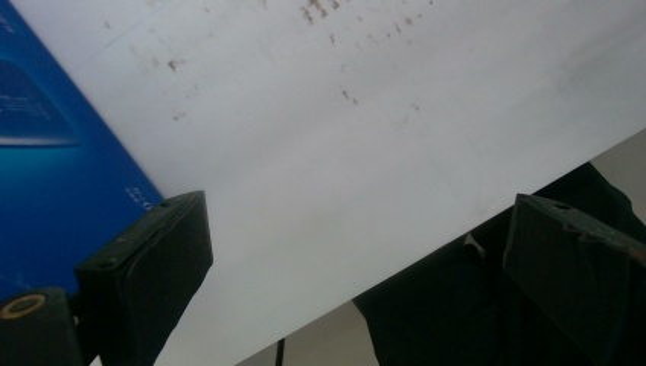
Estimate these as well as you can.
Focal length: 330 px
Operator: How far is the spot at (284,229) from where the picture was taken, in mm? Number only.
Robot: 299
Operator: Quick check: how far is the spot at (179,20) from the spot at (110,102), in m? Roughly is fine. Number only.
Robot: 0.09
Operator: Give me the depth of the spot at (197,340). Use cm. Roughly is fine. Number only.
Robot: 32
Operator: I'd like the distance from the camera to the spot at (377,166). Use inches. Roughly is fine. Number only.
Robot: 11
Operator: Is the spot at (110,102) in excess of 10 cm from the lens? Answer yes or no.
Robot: yes
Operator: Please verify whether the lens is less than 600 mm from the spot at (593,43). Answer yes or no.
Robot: yes
